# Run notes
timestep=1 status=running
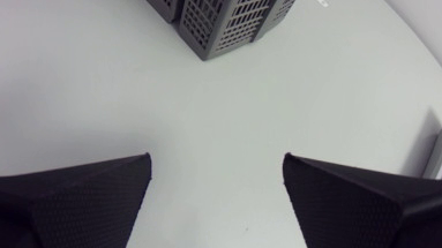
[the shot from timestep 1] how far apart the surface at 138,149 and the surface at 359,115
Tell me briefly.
The distance is about 25.9 cm.
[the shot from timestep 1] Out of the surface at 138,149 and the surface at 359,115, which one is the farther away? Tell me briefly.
The surface at 359,115 lies farther out.
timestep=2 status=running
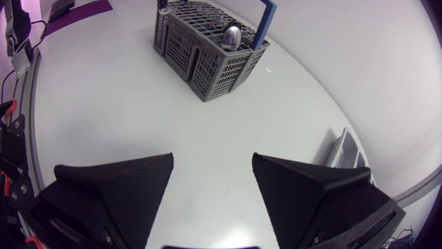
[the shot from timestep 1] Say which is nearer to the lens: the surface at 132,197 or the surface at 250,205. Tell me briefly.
The surface at 132,197, by the look of it.
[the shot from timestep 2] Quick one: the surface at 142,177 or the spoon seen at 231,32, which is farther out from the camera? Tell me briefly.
The spoon seen at 231,32 is further away.
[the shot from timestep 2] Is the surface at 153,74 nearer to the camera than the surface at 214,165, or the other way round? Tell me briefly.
The surface at 214,165 is in front.
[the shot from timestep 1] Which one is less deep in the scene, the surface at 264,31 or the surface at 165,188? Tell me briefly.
Going with the surface at 165,188.
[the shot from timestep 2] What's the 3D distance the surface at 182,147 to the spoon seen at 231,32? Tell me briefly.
It's about 19.0 cm.
